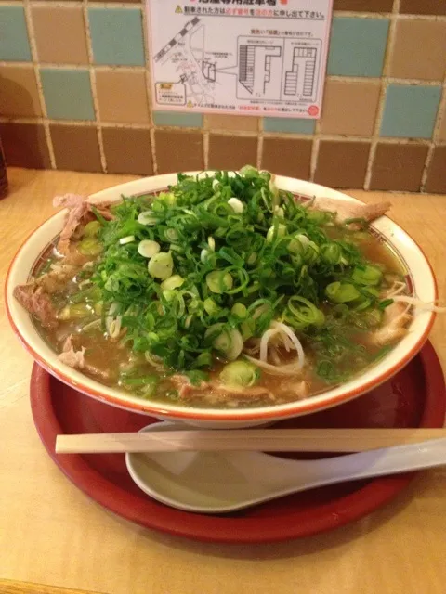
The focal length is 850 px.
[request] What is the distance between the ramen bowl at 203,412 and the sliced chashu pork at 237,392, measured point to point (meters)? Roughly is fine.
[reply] That's roughly 0.03 meters.
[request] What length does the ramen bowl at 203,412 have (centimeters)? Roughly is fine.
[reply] 21 centimeters, roughly.
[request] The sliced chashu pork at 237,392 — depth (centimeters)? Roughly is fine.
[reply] About 42 centimeters from the camera.
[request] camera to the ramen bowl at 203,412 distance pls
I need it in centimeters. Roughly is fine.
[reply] I'd say 40 centimeters.
